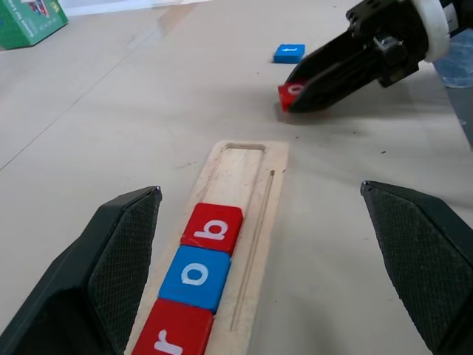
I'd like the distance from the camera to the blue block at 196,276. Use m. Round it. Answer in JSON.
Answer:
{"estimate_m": 0.15}
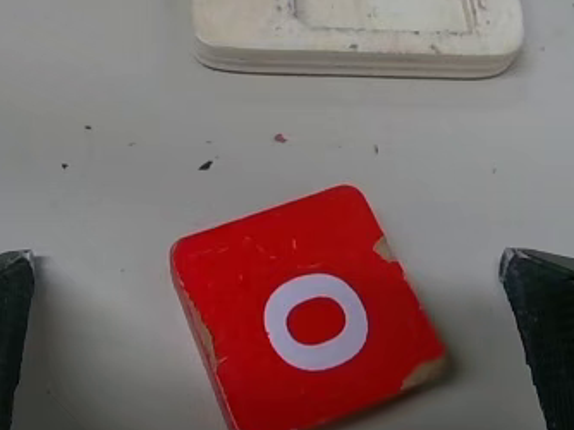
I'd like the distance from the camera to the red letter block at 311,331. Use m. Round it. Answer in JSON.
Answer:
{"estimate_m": 0.09}
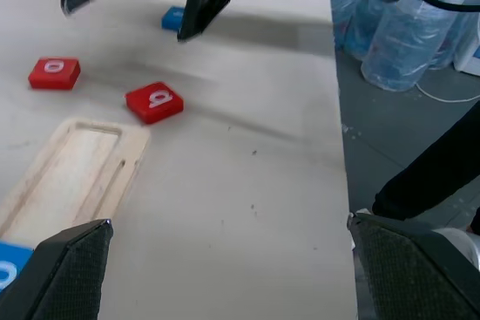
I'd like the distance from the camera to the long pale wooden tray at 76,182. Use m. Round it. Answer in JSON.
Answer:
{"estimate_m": 0.19}
